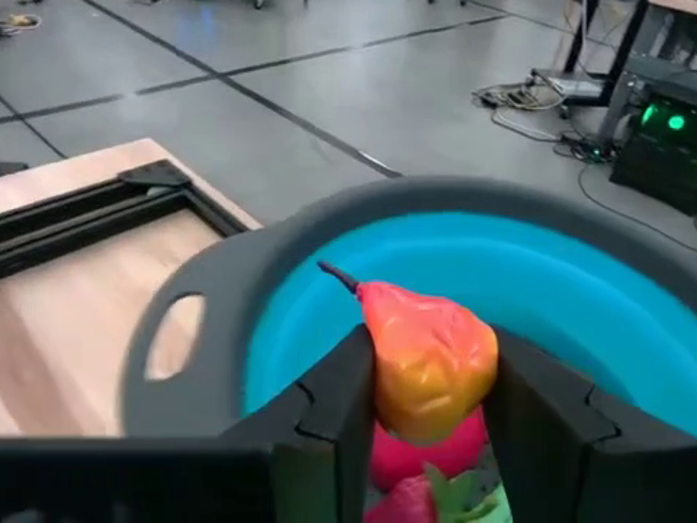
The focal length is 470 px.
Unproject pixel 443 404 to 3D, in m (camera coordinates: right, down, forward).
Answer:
(0.017, 0.026, 0.084)

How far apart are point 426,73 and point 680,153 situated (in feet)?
6.111

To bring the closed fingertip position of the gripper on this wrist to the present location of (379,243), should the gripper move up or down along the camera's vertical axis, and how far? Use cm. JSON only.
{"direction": "up", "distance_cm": 2.7}

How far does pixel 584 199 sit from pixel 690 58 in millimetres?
867

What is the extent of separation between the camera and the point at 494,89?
3176 mm

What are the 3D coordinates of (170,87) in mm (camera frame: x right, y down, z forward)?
(-1085, -1067, 2990)

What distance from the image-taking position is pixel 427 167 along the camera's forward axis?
2.398m

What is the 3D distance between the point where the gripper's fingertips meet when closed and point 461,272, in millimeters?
131

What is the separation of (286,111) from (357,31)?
179.4 cm

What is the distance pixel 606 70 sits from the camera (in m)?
3.220

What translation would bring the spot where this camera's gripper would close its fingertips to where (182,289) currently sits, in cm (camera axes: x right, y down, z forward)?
(-7.4, -1.0, 5.3)

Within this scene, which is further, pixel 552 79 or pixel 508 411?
pixel 552 79

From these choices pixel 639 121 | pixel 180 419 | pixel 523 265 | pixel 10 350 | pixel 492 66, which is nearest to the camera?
pixel 180 419

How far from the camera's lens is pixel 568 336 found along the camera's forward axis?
220mm

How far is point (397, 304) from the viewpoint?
0.098m

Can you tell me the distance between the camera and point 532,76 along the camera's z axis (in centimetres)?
330.1

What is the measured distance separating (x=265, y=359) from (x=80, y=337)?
0.320 m

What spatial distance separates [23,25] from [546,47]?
4186mm

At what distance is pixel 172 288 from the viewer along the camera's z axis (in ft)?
0.531

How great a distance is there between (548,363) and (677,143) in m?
2.647

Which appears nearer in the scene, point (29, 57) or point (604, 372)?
point (604, 372)

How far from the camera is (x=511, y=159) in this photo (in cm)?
253.0

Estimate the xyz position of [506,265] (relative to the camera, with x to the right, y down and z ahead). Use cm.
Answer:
(7.9, 0.2, 23.1)

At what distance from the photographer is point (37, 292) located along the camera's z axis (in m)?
0.452

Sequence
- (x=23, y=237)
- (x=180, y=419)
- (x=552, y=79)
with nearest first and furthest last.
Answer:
(x=180, y=419) < (x=23, y=237) < (x=552, y=79)

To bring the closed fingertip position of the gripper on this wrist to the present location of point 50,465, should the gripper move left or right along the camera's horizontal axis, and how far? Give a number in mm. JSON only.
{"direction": "left", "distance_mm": 41}
